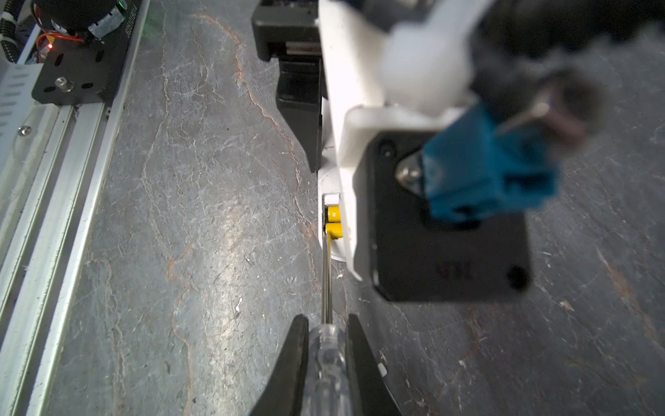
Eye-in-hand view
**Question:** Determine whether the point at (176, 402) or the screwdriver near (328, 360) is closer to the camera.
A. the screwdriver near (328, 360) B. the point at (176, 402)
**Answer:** A

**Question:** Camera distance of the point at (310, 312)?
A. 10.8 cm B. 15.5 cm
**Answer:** B

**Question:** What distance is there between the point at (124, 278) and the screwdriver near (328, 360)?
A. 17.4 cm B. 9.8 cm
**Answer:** A

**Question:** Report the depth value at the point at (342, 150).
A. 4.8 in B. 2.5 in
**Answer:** B

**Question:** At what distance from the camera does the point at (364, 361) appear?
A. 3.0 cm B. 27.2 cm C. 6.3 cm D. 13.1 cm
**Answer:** C

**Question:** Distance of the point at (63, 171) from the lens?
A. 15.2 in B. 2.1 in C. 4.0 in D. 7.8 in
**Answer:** D

